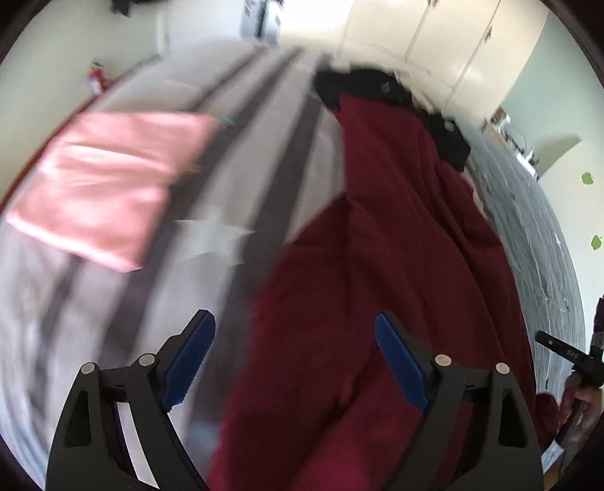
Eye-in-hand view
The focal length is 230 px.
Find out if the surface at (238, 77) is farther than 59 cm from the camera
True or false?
false
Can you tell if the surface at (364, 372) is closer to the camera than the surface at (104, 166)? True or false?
true
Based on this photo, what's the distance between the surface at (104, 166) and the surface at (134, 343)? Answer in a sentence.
Going straight from the surface at (104, 166) to the surface at (134, 343) covers 23.2 cm.
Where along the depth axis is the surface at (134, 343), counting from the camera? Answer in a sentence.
The depth at the surface at (134, 343) is 15.9 cm.
